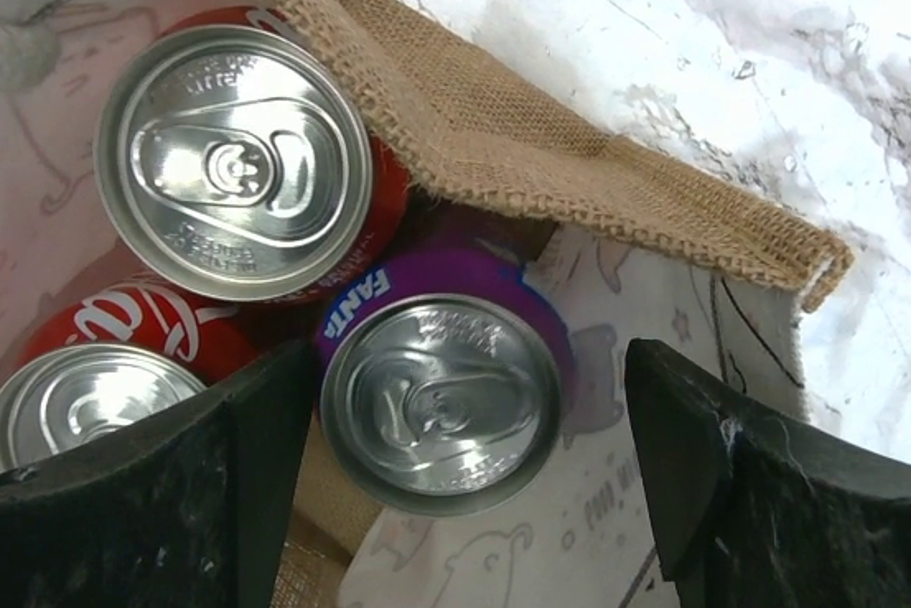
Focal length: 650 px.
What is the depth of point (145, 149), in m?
0.125
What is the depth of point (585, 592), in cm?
15.4
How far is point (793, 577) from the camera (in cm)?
6.9
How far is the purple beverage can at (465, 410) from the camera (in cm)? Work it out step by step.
True size: about 5.9 cm
Edge pixels: (363, 275), (523, 487)
Size in the image = sqrt((523 - 363)^2 + (487 - 275)^2) = 266 px
Distance = focal length * true size / size in the image = 650 * 5.9 / 266 = 14.4 cm
